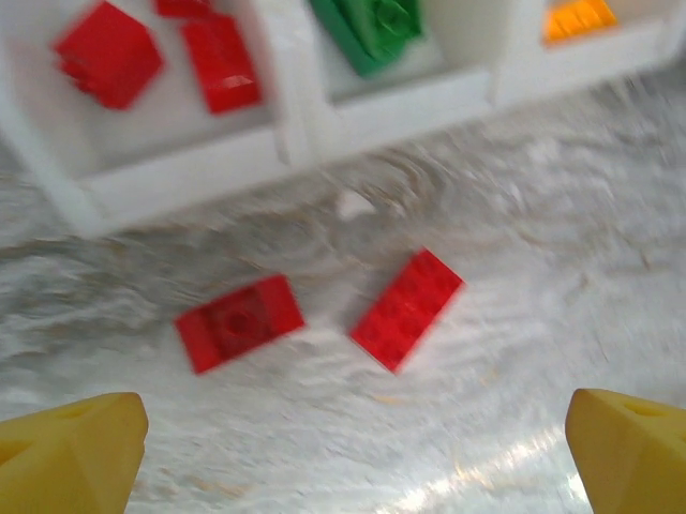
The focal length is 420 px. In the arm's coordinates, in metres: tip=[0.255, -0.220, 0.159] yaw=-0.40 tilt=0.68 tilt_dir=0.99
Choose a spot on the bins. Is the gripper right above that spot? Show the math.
Bins: pixel (172, 177)
Spot straight below the gripper: (316, 379)
Gap right in the image ≈ -0.073 m
Gap up in the image ≈ 0.095 m
Image right, in the arm's axes = (cos(yaw), sin(yaw)) = (cos(-0.40), sin(-0.40)) = (0.921, -0.389)
Image up, in the arm's axes = (-sin(yaw), cos(yaw)) = (0.389, 0.921)
Move = gap right × image right + gap up × image up = -0.073 × (0.921, -0.389) + 0.095 × (0.389, 0.921) = (-0.030, 0.116) m
Target = tip + move = (0.255, -0.220) + (-0.030, 0.116) = (0.225, -0.104) m
Distance to move = √((-0.030)² + 0.116²) = 0.120 m
Lined up (within 0.02 m)? 0.120 ≥ 0.02, so no
